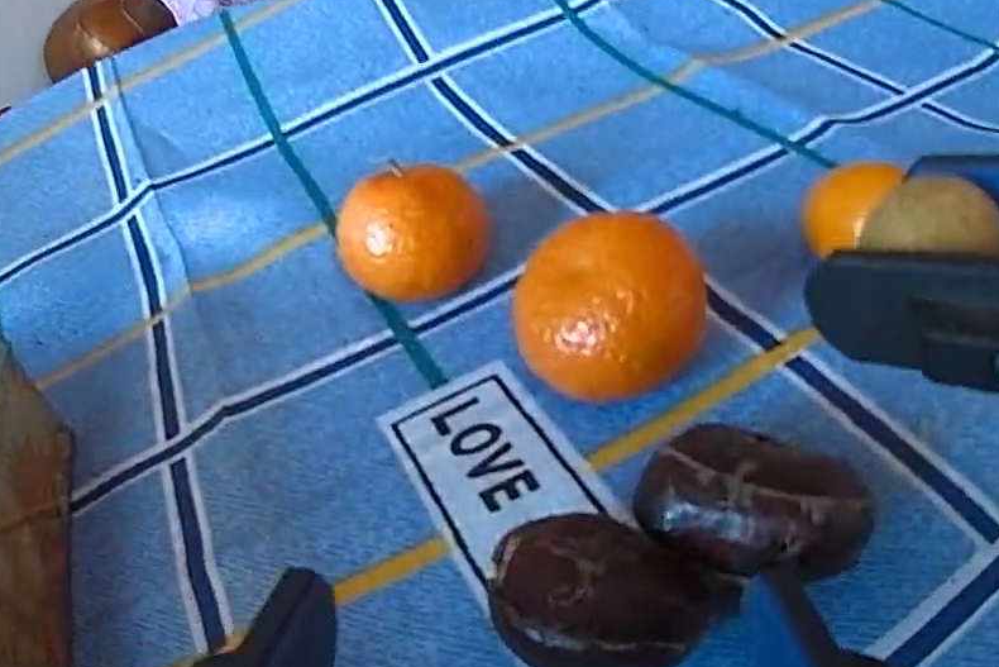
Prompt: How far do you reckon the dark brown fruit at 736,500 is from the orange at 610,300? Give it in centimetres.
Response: about 6.3 cm

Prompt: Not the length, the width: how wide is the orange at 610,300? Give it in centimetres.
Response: about 4.5 cm

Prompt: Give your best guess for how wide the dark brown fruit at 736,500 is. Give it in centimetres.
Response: about 2.4 cm

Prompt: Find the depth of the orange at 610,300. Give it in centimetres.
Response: about 17.1 cm

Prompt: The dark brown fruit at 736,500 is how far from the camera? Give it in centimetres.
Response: about 12.4 cm

